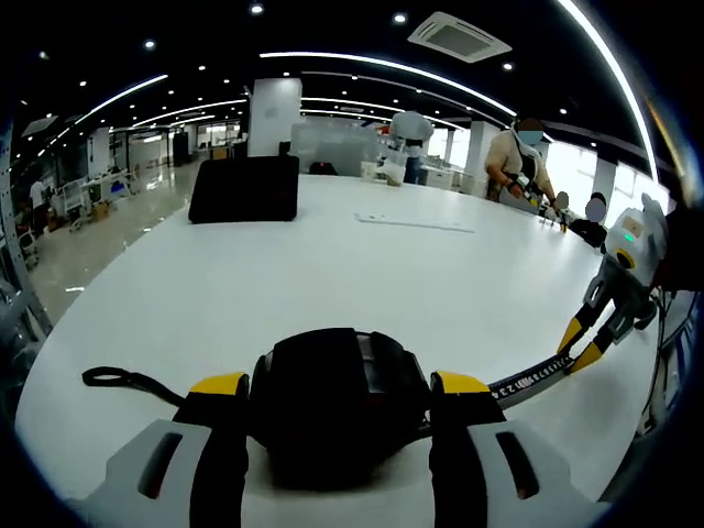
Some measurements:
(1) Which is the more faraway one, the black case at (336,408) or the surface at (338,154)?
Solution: The surface at (338,154) is further.
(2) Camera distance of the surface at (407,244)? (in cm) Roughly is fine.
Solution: The surface at (407,244) sits about 40 cm away.
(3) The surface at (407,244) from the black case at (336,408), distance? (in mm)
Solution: Straight line: 360 mm.
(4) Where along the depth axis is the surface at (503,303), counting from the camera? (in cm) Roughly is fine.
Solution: The depth is 27 cm.
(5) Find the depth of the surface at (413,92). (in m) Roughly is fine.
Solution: I'd estimate 4.21 m.
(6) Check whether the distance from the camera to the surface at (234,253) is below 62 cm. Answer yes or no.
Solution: Yes
